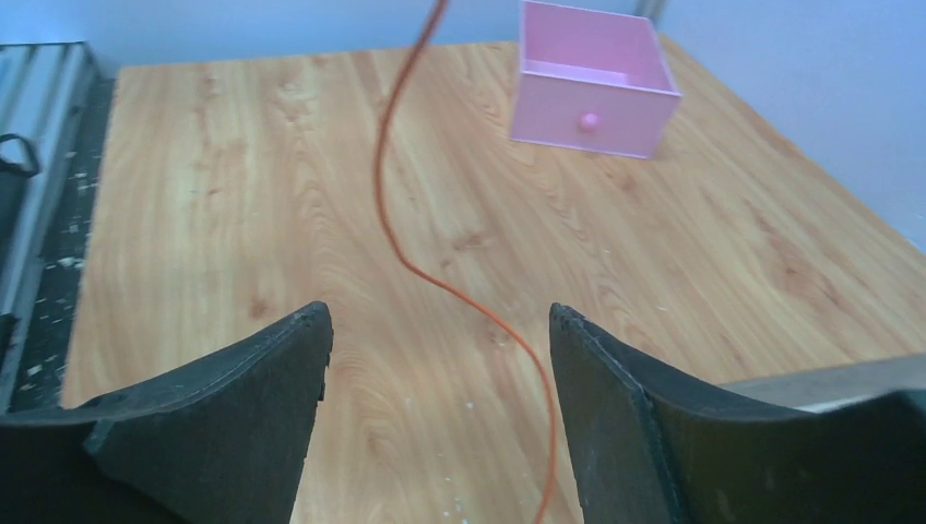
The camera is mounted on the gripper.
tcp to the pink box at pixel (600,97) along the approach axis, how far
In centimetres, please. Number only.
31.4
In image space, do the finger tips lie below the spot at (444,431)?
no
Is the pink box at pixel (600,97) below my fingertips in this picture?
no
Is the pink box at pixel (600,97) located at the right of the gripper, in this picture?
yes
